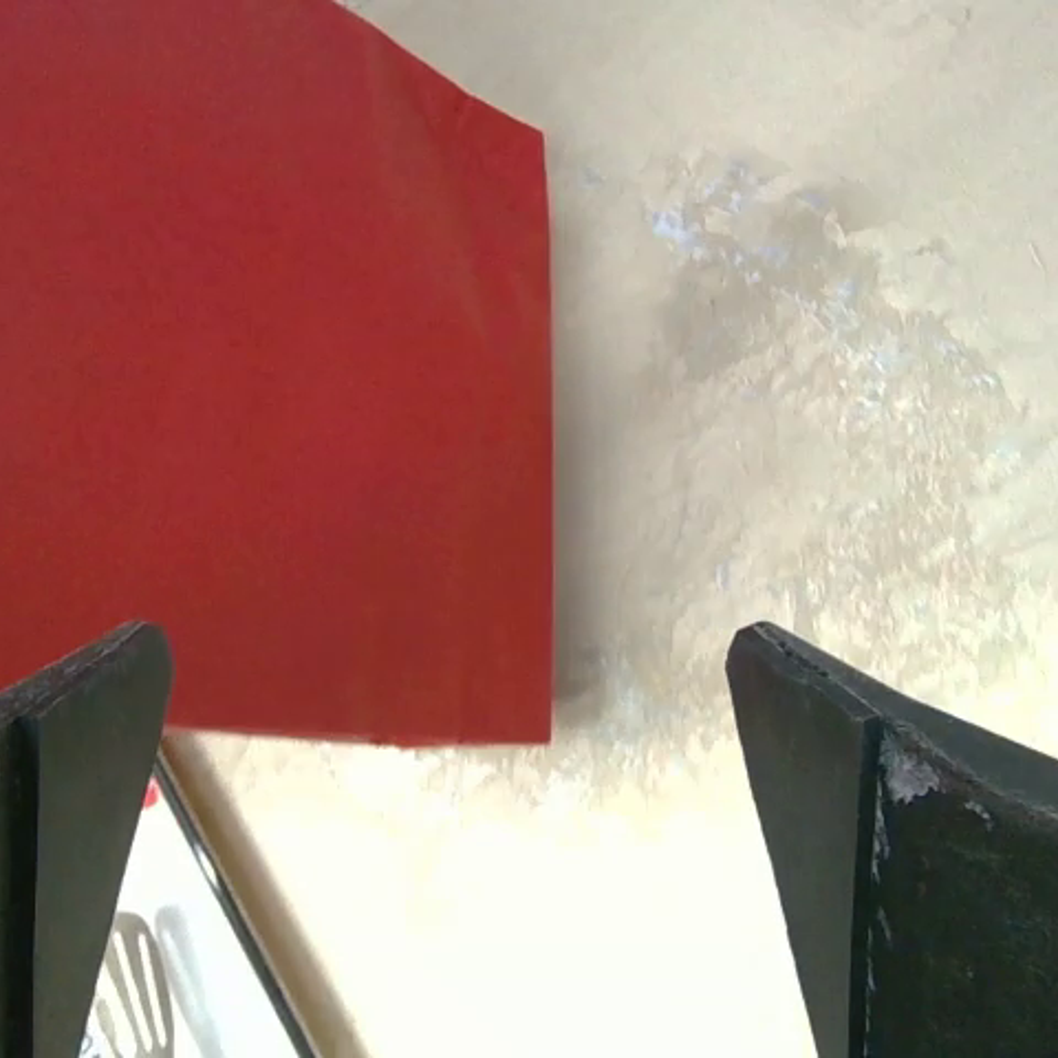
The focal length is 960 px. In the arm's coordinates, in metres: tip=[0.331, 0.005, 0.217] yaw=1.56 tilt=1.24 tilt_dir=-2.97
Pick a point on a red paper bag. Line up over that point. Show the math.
Red paper bag: pixel (29, 318)
Spot straight below the gripper: (724, 744)
Offset right in the image ~ -0.110 m
Offset up in the image ~ 0.087 m
Image right, in the arm's axes = (cos(yaw), sin(yaw)) = (cos(1.56), sin(1.56)) = (0.011, 1.000)
Image up, in the arm's axes = (-sin(yaw), cos(yaw)) = (-1.000, 0.011)
Move = offset right * image right + offset up * image up = -0.110 * (0.011, 1.000) + 0.087 * (-1.000, 0.011) = (-0.088, -0.109) m
New position = tip + move = (0.331, 0.005) + (-0.088, -0.109) = (0.243, -0.104) m
Distance to move = sqrt((-0.088)**2 + (-0.109)**2) = 0.140 m
Lined up before moving (within 0.02 m)? 0.140 >= 0.02, so no
